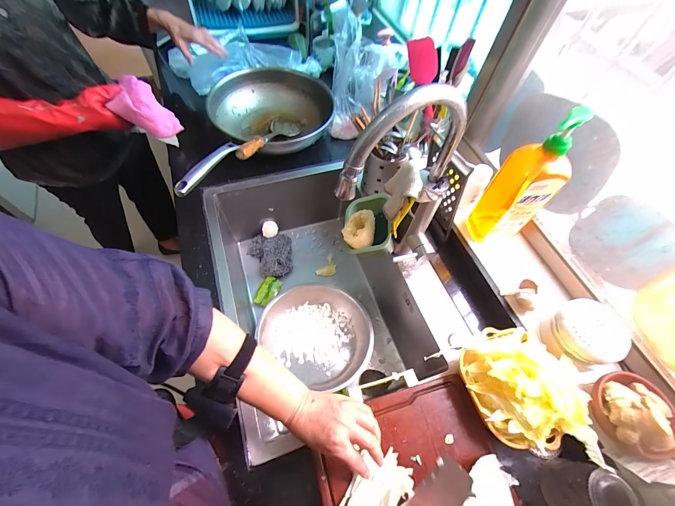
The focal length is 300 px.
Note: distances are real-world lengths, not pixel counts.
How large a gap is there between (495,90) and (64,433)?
32.43 inches

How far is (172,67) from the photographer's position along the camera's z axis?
936 mm

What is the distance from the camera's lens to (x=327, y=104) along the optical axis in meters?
0.869

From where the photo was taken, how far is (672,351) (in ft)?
1.796

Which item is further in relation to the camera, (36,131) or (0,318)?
(36,131)

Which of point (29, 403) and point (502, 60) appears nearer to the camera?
point (29, 403)

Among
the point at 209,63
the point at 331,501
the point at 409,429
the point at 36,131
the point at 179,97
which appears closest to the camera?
the point at 331,501

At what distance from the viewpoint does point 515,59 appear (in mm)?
588

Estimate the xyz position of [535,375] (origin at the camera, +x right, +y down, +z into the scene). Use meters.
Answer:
(0.291, 0.179, 0.445)

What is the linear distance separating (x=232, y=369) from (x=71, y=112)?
2.272ft

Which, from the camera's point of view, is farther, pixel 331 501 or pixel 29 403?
pixel 331 501

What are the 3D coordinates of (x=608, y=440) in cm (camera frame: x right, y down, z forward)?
(40.7, 28.2, 45.5)

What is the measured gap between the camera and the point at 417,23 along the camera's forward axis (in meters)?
1.130

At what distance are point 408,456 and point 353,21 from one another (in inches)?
35.75

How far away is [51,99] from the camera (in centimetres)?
67.9

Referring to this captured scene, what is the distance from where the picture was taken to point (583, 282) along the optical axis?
0.578 m

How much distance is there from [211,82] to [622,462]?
3.856ft

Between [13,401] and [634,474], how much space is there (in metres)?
0.684

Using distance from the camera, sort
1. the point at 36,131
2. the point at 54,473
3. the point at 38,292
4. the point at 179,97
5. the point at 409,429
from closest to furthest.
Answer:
1. the point at 54,473
2. the point at 38,292
3. the point at 409,429
4. the point at 36,131
5. the point at 179,97

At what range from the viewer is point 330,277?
902mm

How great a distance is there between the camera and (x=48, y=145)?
760 millimetres

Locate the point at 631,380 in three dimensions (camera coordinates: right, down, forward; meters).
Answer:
(0.461, 0.199, 0.474)

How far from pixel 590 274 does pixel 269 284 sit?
2.347 ft
